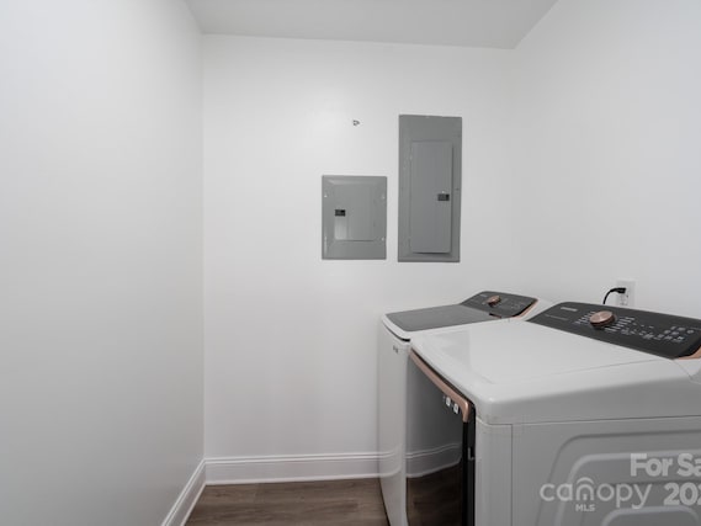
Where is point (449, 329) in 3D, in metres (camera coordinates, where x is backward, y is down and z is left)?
(-1.11, 0.25, -0.38)

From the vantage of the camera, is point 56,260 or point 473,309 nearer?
point 56,260

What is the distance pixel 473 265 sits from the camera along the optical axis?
179 cm

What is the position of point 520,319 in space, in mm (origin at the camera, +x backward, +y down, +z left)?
(-1231, 242, -729)

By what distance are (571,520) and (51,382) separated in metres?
1.29

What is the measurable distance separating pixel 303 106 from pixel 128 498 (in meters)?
1.93

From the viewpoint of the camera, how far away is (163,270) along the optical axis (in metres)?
1.33

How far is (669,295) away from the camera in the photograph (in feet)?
3.03

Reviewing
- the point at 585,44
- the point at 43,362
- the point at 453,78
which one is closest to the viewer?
the point at 43,362

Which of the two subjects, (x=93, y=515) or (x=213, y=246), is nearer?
(x=93, y=515)

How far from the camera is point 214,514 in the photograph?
151 centimetres

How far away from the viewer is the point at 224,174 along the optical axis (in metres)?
1.73

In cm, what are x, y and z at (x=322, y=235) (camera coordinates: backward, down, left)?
(-175, -16, 16)

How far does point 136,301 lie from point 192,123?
996 mm

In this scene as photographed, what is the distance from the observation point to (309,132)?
173 cm

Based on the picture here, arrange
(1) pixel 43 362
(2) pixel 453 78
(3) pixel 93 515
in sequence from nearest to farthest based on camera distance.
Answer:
(1) pixel 43 362
(3) pixel 93 515
(2) pixel 453 78

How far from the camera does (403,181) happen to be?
176 cm

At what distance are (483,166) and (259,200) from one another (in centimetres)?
137

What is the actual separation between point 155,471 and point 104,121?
1.34 metres

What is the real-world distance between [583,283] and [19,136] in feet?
6.31

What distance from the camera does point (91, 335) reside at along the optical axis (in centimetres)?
93

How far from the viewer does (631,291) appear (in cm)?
104

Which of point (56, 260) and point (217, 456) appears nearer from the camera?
point (56, 260)
